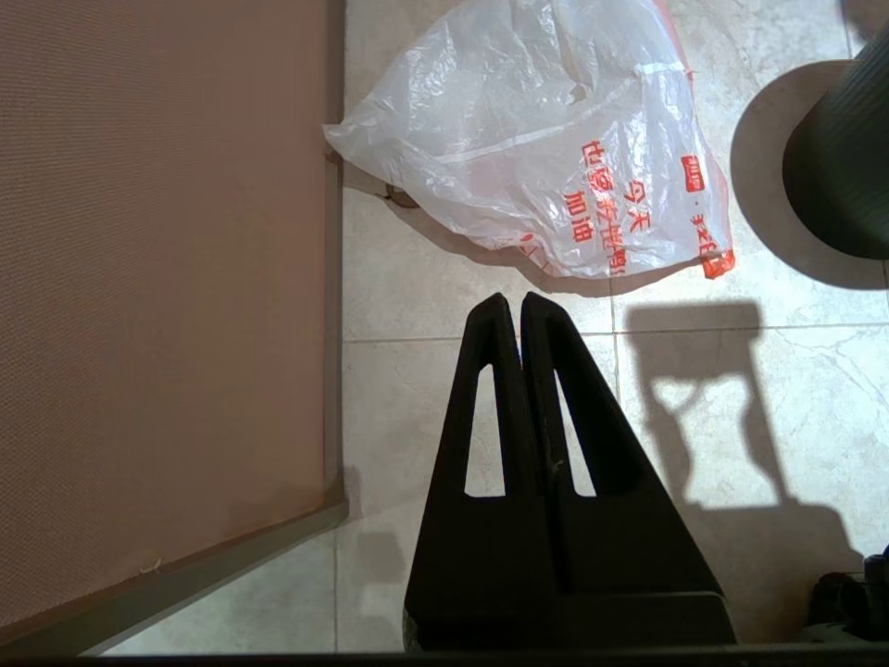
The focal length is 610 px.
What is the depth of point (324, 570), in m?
0.64
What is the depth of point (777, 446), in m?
0.64
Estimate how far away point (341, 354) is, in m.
0.67
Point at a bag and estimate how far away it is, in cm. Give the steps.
Pixel: (524, 119)
Opposite edges: (327, 138), (703, 138)
Size in the image = 703 - 327 = 376 px
True size ≈ 37.8 cm
Depth = focal length * true size / size in the image = 610 * 37.8 / 376 = 61.3 cm
